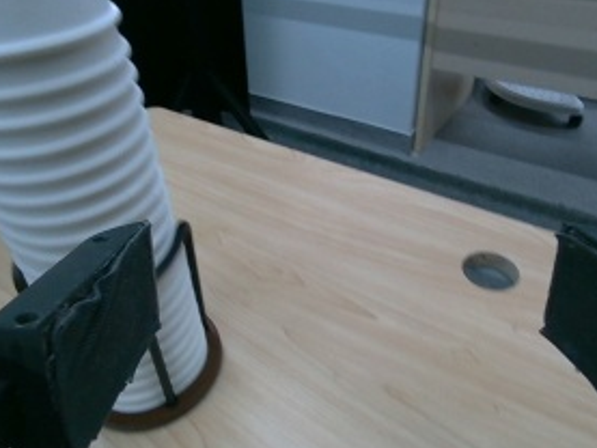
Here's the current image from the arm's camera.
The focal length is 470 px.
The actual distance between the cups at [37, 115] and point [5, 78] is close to 1.8 cm.
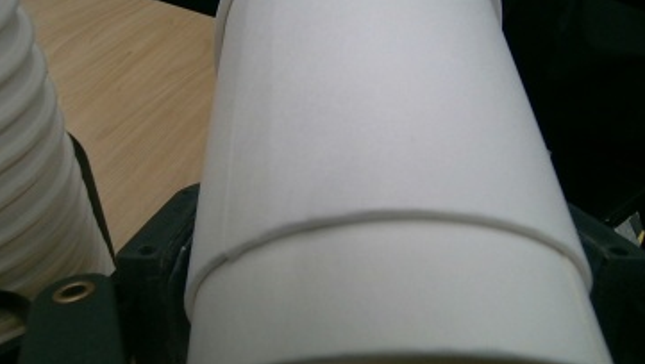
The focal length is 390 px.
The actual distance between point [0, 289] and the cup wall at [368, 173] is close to 13.7 cm.
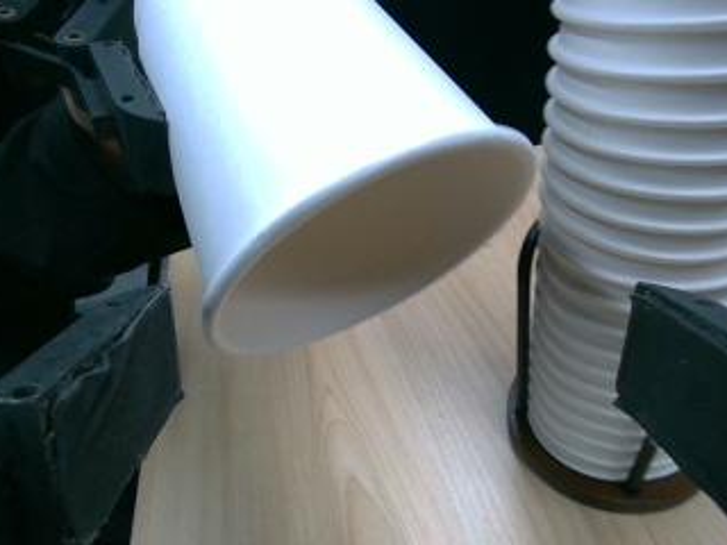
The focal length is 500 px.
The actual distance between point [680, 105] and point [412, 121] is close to 10.4 cm.
